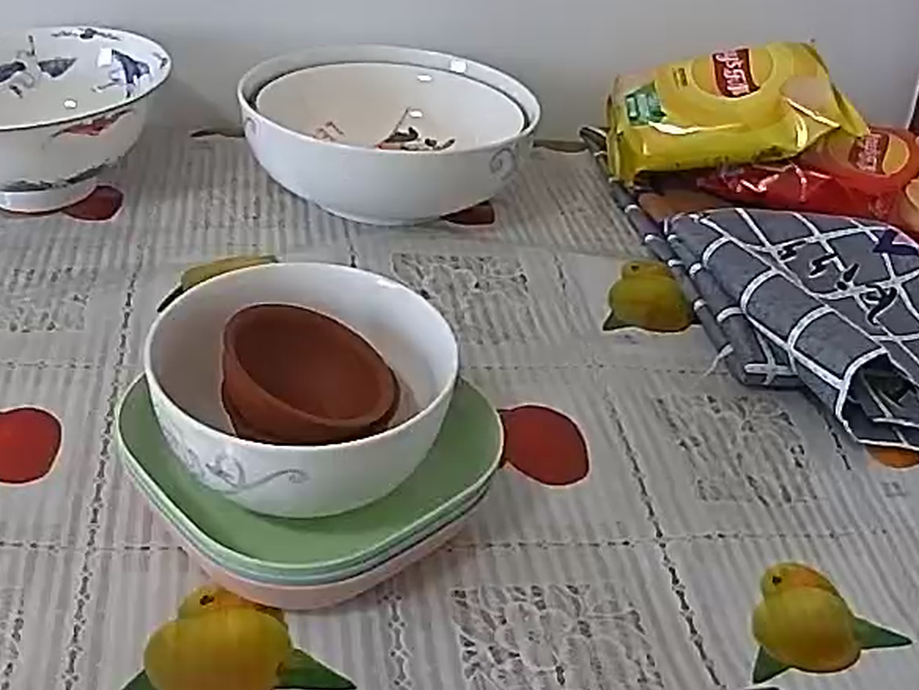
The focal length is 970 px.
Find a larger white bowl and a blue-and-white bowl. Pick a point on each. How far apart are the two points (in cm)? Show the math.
Larger white bowl: pixel (263, 478), depth ≈ 34.2 cm
Blue-and-white bowl: pixel (52, 129), depth ≈ 52.3 cm
Gap across the image ≈ 23.7 cm
Depth gap = 52.3 - 34.2 = 18.1 cm
Straight-line distance = √(gap across the image² + depth gap²) = √(23.7² + 18.1²) = 29.8 cm
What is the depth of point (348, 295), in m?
0.419
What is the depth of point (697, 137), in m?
0.612
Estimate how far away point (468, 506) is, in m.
0.375
